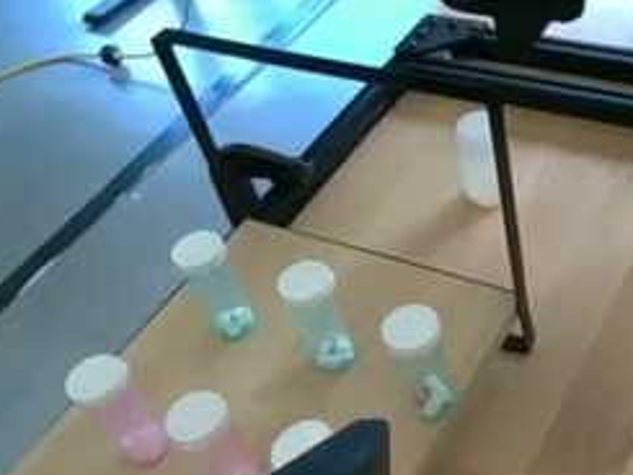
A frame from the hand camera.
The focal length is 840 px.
Depth-wise, which is further back, the point at (600,32) or the point at (81,285)? -> point at (81,285)
Find the depth of the point at (590,83). (Unit: cm) -> 65.2
Is the point at (300,109) farther from the camera than the point at (394,383), or is it the other way around? -> point at (300,109)
Along the viewing direction, how far away is the point at (487,434) in cm? -> 44.7
Quick one: depth of the point at (623,388) in cm? -> 44.5
What's the spatial distance between the point at (81,285) and the point at (590,83) in cm? -> 154.7
